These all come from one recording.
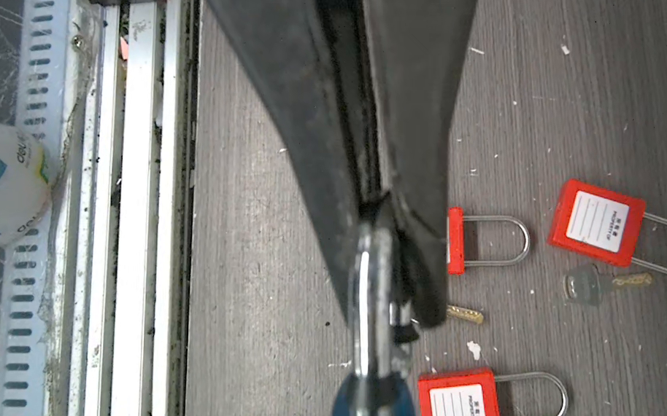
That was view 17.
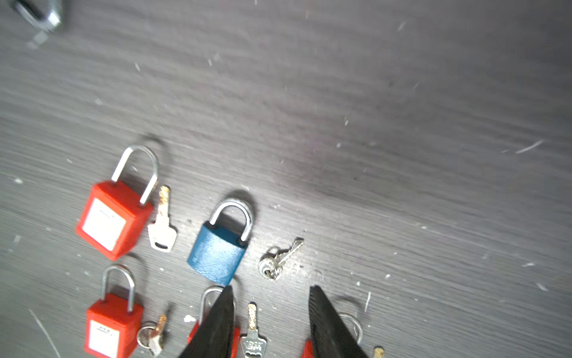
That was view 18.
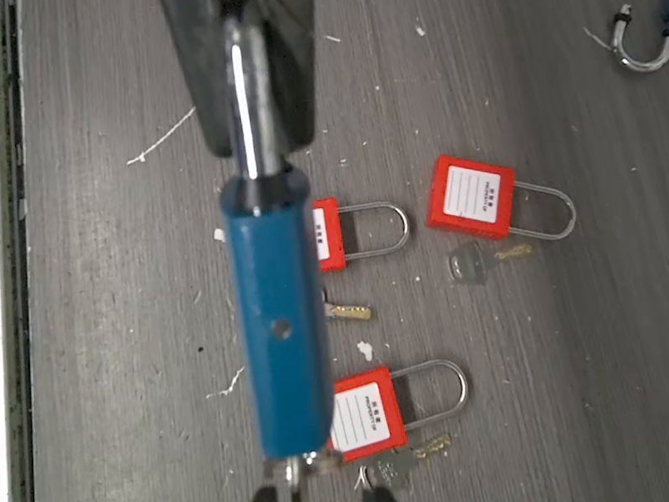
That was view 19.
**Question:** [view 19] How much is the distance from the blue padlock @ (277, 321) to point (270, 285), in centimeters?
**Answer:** 0.5 centimetres

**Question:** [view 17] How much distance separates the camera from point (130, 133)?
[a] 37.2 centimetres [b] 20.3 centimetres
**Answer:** a

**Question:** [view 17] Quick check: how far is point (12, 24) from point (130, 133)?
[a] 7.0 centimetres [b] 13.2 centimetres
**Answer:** b

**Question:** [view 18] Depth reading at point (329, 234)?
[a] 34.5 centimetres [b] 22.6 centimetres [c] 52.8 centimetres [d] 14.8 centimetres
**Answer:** d

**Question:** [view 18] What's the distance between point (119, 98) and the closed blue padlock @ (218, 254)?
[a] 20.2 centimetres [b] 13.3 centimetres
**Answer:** b

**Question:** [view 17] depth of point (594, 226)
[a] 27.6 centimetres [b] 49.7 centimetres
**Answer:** a

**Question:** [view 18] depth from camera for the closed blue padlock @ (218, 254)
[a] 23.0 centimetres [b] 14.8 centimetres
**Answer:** b

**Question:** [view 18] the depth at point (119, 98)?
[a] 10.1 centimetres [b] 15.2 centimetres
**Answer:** b

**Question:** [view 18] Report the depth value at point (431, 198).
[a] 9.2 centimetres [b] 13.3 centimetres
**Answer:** b

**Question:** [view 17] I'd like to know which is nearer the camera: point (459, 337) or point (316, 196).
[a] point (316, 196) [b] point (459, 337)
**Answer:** a

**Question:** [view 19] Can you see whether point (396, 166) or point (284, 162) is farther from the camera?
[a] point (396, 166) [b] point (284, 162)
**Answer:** a

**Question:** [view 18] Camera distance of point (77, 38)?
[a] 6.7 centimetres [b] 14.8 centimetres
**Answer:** b

